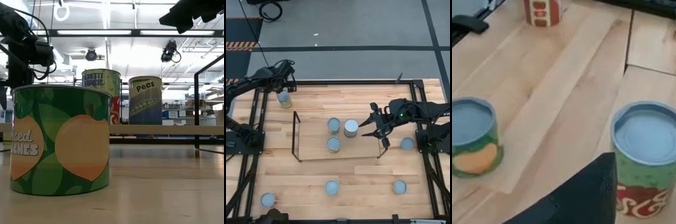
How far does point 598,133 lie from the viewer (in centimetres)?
42.9

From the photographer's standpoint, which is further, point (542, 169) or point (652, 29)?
point (652, 29)

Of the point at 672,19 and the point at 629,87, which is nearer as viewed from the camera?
the point at 629,87

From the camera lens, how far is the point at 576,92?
1.577 feet

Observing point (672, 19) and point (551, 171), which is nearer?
point (551, 171)

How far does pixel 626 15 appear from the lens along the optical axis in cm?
61.7

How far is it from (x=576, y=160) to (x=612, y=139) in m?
0.150

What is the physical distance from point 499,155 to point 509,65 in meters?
0.170

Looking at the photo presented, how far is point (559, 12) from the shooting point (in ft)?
1.938

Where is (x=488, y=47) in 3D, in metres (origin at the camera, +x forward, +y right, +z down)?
(0.554, -0.109, -0.098)

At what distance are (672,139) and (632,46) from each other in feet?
1.045

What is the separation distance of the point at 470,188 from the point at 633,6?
16.59 inches

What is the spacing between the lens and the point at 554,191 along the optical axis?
8.0 centimetres

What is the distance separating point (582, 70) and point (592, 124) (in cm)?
10.6

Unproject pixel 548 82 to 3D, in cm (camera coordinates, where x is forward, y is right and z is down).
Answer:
(49.8, -2.0, -4.2)

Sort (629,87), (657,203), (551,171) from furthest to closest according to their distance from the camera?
1. (629,87)
2. (551,171)
3. (657,203)

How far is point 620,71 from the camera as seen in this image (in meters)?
0.509

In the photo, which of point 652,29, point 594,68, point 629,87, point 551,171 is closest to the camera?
point 551,171

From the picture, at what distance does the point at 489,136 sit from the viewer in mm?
372

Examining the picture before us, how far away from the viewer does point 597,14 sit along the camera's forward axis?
620mm

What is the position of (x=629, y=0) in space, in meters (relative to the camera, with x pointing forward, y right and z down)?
(0.630, 0.122, -0.209)

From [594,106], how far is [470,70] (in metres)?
0.183

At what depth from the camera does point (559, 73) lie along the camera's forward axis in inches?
20.08
